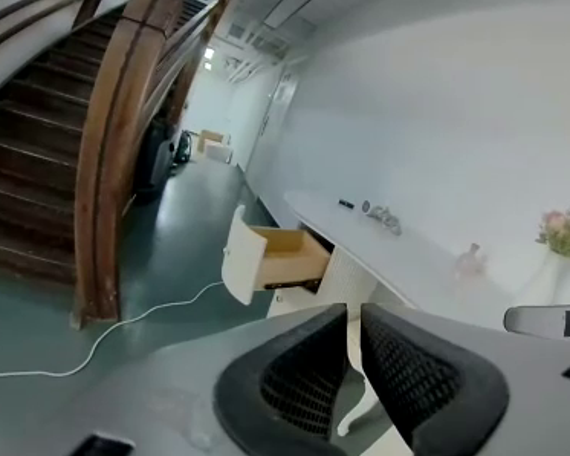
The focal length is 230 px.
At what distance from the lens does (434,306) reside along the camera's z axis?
1.331 ft

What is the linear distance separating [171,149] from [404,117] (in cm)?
209.4

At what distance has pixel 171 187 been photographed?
2.64 m

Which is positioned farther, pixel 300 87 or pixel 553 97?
pixel 300 87

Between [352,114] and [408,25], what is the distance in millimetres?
787

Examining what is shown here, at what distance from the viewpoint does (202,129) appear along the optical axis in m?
5.93

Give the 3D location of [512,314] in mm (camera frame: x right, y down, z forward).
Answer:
(174, 79, 126)

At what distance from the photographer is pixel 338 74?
1785 mm

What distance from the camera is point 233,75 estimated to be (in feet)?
17.13

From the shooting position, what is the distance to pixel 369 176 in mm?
1305

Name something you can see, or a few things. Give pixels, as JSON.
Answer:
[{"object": "drawer", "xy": [275, 257]}]

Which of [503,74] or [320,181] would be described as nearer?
[503,74]

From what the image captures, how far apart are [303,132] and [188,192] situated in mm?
1475

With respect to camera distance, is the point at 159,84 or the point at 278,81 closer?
the point at 159,84

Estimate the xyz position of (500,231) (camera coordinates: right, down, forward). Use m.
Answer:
(0.775, 0.043, 0.618)

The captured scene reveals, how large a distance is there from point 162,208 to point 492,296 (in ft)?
7.76

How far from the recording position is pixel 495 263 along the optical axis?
0.63 metres

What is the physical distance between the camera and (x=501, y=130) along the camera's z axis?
604 mm
